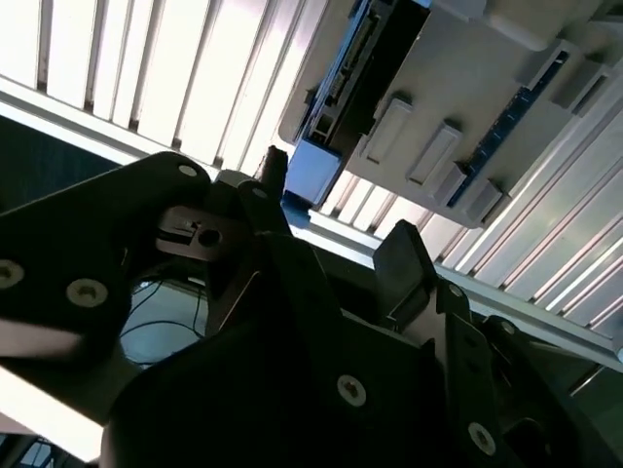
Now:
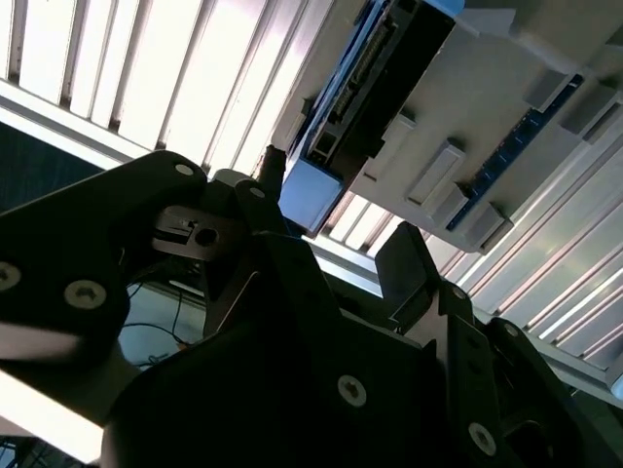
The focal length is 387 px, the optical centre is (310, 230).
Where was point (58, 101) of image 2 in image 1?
[82, 106]
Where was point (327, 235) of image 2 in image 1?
[335, 218]
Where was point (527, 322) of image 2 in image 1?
[533, 294]
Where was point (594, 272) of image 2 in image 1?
[596, 241]
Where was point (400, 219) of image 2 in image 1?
[404, 200]
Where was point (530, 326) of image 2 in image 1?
[536, 298]
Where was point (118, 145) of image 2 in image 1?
[137, 143]
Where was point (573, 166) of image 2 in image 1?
[567, 139]
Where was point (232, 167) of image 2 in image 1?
[242, 159]
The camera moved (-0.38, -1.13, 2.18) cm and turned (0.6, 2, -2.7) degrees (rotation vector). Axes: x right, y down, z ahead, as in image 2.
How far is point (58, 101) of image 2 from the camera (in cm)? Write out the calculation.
Match in image 1: (82, 106)
Lens distortion: small
With the camera's turn undone = (82, 106) rotated by (-0.6, -2, 2.7) degrees = (70, 97)
Parallax in x = 70 − 58 = 12 px
Pixels from centre = 70 − 310 = -240 px
Depth = (focal length × move right − pixels from centre × move ahead) ÷ parallax = (387 × (-0.38) − (-240) × 2.18) ÷ 12 = (-147.06 − (-523.2)) ÷ 12 = 376.14 ÷ 12 = 31.3 cm
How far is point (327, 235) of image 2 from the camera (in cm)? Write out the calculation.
Match in image 1: (335, 218)
Lens distortion: small
With the camera's turn undone = (335, 218) rotated by (-0.6, -2, 2.7) degrees = (322, 223)
Parallax in y = 223 − 235 = -12 px
Pixels from centre = 223 − 230 = -7 px
Depth = (focal length × move down − pixels from centre × move ahead) ÷ parallax = (387 × (-1.13) − (-7) × 2.18) ÷ (-12) = (-437.31 − (-15.26)) ÷ (-12) = -422.05 ÷ (-12) = 35.2 cm
